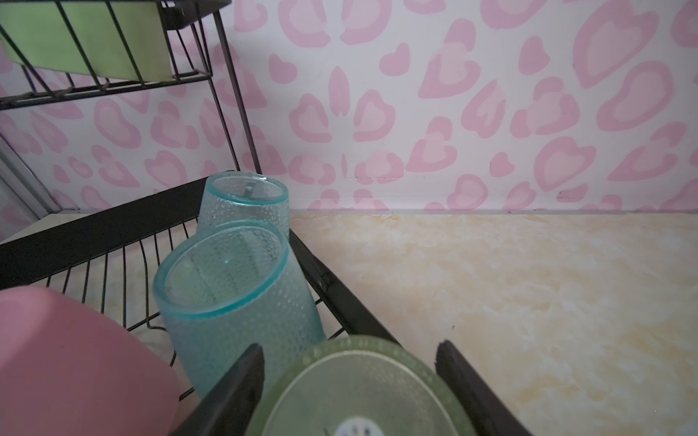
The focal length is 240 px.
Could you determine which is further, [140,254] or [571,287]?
[140,254]

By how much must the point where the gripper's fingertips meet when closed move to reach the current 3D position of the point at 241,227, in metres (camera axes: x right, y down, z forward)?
(-0.053, -0.046, 0.032)

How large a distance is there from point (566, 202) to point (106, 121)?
720 millimetres

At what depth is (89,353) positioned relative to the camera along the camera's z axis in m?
0.12

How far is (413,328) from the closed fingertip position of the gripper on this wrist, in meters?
0.15

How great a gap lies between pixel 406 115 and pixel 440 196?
132 mm

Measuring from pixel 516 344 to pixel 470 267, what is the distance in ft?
0.28

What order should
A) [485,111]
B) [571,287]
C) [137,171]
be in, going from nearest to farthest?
[571,287]
[485,111]
[137,171]

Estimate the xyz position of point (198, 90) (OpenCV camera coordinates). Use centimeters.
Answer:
(-20.8, -16.9, 34.1)

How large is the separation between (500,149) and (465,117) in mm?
69

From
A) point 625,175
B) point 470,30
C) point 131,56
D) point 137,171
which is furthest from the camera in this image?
point 137,171

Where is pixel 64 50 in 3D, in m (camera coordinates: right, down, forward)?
(-0.161, -0.090, 0.139)

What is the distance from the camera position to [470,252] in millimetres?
296

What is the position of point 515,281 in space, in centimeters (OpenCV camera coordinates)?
(17.9, 6.2, 25.9)

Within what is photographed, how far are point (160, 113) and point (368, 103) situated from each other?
0.31 metres

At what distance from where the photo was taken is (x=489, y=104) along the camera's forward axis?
1.022 feet

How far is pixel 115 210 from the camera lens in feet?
0.98

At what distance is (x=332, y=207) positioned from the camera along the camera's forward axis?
1.370ft

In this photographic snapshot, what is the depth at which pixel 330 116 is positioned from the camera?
0.34 metres

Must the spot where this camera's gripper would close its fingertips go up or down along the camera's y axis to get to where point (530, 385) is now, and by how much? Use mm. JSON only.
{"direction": "down", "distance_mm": 68}

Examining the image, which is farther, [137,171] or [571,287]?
[137,171]

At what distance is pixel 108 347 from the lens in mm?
129

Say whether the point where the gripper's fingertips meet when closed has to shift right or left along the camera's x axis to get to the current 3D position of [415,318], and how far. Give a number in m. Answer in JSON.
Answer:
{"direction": "right", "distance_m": 0.067}

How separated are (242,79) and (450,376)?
37.9cm

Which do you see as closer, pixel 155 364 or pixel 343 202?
pixel 155 364

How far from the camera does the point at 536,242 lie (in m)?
0.30

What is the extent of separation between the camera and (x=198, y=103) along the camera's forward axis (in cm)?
35.0
